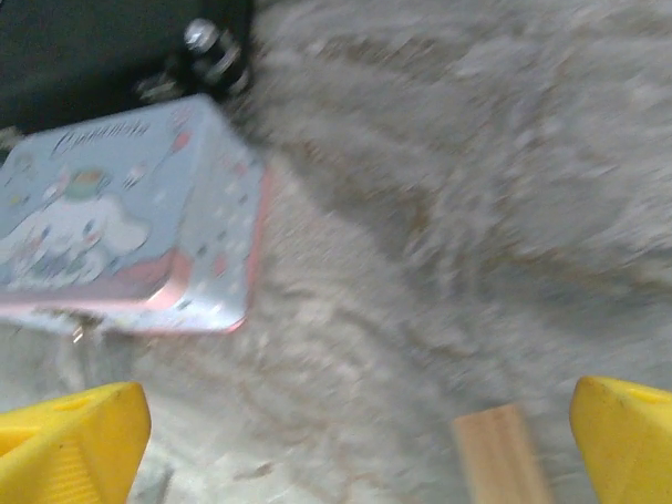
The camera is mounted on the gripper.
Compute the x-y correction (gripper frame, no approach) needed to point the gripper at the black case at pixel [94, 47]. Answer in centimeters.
Move 21.7 centimeters left and 6.4 centimeters up.
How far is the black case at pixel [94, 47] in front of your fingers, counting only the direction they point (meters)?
Still 0.322 meters.
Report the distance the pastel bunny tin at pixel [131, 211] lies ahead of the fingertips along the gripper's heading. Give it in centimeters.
Roughly 15.3 centimeters.
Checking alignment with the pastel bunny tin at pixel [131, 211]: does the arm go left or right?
Left, that's it.
